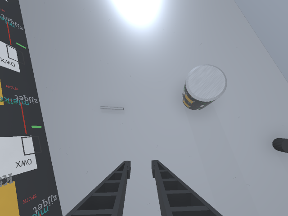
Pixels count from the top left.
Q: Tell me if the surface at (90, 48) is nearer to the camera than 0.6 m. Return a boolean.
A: True
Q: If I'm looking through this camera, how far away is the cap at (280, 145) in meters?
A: 0.273
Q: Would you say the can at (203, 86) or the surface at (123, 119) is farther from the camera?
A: surface at (123, 119)
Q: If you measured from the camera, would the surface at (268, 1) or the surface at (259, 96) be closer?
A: surface at (259, 96)
